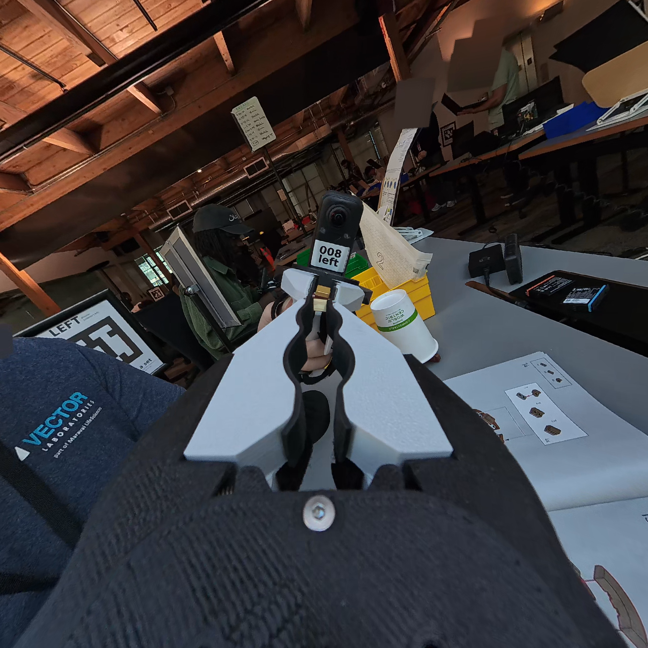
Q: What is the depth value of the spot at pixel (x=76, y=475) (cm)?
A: 29.0
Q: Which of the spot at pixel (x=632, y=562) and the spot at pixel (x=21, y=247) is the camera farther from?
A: spot at pixel (x=21, y=247)
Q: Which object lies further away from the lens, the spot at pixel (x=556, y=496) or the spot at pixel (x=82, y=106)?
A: spot at pixel (x=82, y=106)
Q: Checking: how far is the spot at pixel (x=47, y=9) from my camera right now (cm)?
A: 228.0
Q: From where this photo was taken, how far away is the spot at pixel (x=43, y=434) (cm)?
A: 28.6
